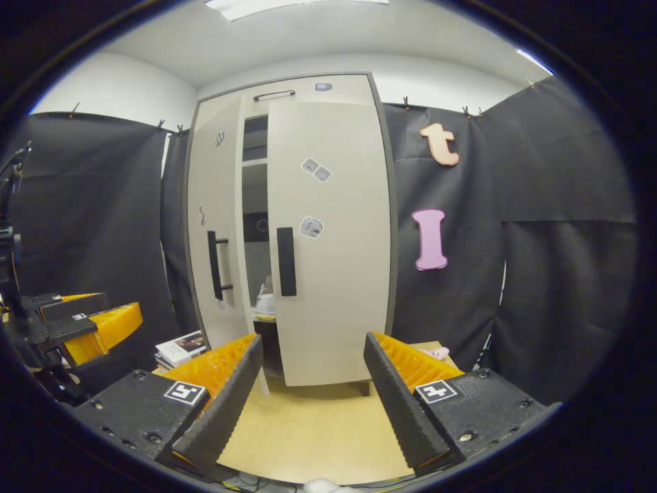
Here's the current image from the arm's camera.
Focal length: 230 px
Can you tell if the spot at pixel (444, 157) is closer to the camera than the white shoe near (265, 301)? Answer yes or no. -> No.
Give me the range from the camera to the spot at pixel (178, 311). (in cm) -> 114 cm.
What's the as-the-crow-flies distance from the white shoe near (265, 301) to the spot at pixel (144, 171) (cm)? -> 120 cm.
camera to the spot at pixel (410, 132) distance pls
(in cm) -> 98 cm.
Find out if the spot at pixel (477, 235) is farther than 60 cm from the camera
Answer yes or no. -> Yes.
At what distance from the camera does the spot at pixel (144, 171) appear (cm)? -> 88 cm.
